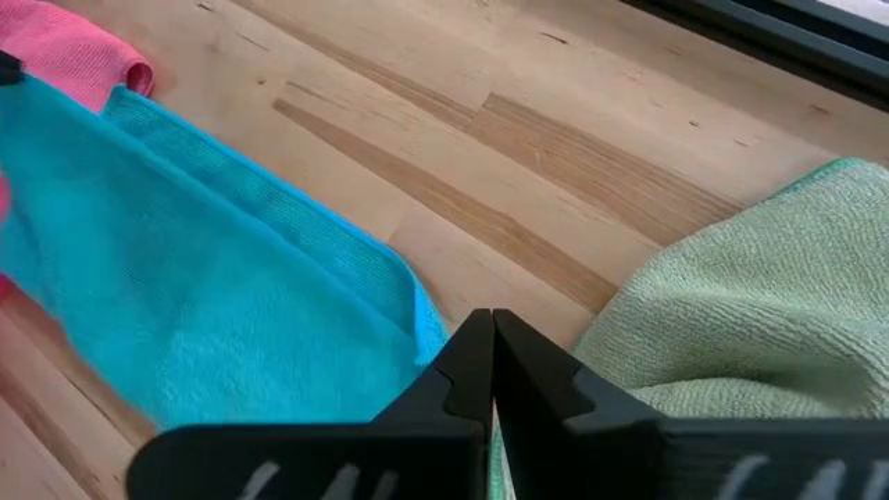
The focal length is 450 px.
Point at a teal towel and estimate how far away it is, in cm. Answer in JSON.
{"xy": [245, 313], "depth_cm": 26.5}
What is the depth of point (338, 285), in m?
0.25
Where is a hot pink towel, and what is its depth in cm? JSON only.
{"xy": [72, 54], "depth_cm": 28.7}
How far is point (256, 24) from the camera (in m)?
0.29
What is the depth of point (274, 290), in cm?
26.1
